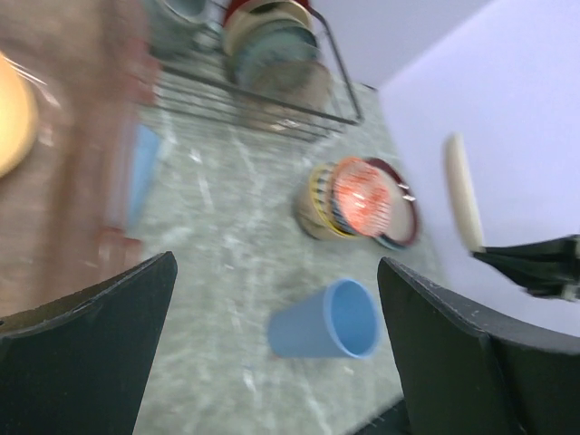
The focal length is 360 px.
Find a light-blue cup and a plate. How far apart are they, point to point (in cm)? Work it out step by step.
Light-blue cup: pixel (311, 335), depth ≈ 38.8 cm
Plate: pixel (401, 235), depth ≈ 73.0 cm
Gap across the image ≈ 22.9 cm
Depth gap = 73.0 − 38.8 = 34.2 cm
Straight-line distance = √(gap across the image² + depth gap²) = √(22.9² + 34.2²) = 41.2 cm
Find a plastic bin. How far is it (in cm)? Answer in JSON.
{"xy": [79, 50], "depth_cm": 44.0}
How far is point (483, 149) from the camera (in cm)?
82.0
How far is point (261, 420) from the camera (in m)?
0.413
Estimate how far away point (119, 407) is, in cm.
10.2
